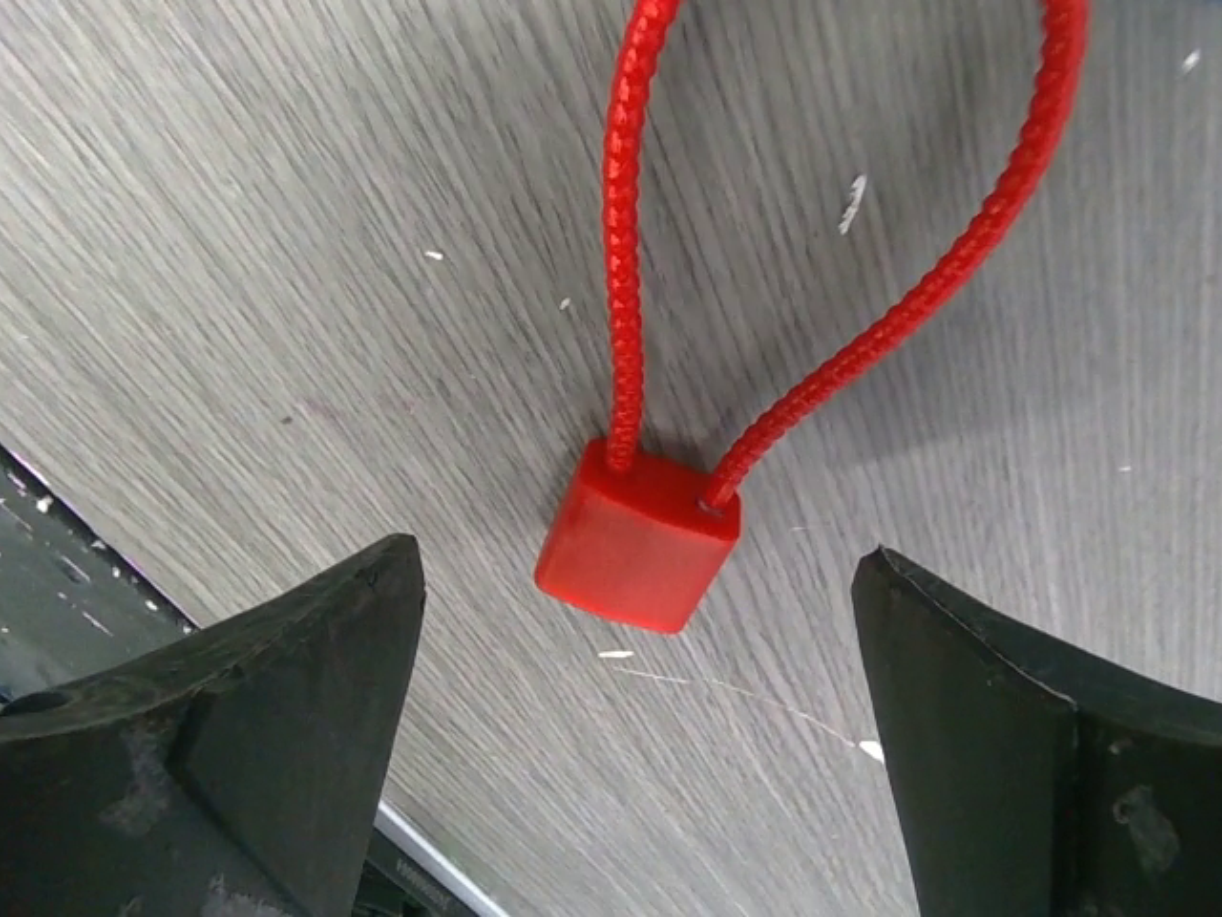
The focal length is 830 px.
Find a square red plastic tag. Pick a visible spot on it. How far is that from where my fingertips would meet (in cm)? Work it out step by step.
Where the fingertips would meet: at (636, 554), depth ≈ 14.9 cm
Square red plastic tag: at (640, 545), depth ≈ 16.1 cm
Ahead = object depth − fingertip depth = 16.1 − 14.9 = 1.2 cm
Right of the fingertips ≈ 0.1 cm
Down from the fingertips ≈ -0.1 cm
Distance = √(ahead² + right² + down²) = √(1.2² + 0.1² + (-0.1)²) = 1.2 cm
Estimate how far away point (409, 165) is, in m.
0.131
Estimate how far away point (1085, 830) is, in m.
0.070
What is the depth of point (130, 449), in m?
0.170
